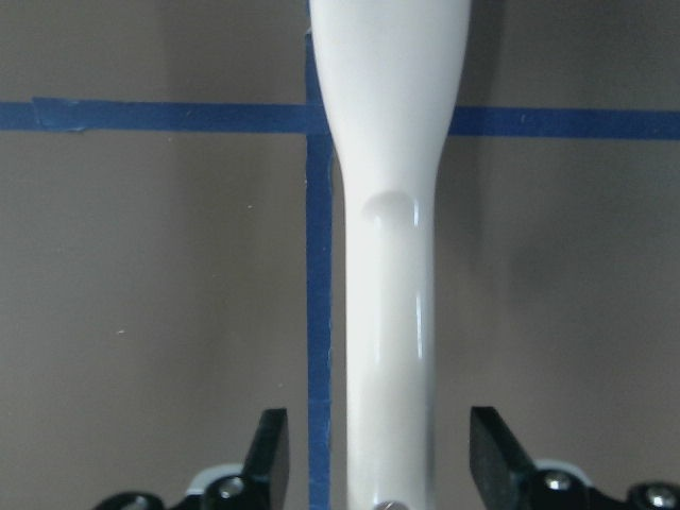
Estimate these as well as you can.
(1) Say which is nearer to the lens: the point at x=318, y=488 or the point at x=289, y=75.
Solution: the point at x=289, y=75
(2) From this vantage point, how far off is the point at x=384, y=188?
Solution: 12.0 centimetres
(3) Range to the point at x=541, y=445?
Solution: 21.9 centimetres
(4) Distance of the point at x=333, y=491 from camera < 40 centimetres? (Y/N)
Solution: Y
(5) does the point at x=126, y=322 sit closer to the lens than the point at x=233, y=482 does
(Y/N)
Solution: N
